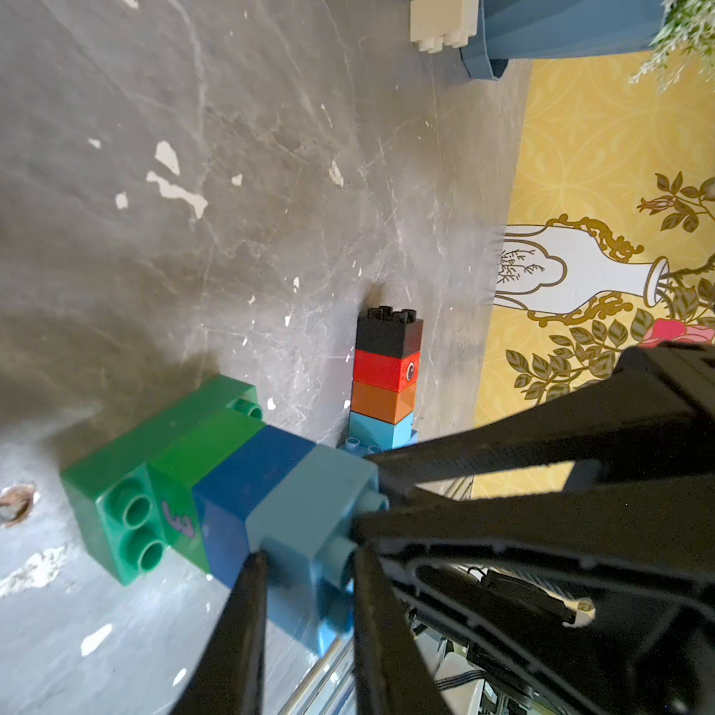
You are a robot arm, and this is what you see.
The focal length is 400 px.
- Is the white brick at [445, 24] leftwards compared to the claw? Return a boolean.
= False
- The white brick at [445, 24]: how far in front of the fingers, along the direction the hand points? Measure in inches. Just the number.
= 9.0
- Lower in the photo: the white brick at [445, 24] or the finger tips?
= The finger tips
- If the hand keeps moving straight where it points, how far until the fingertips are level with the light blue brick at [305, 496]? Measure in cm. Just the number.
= 1.1
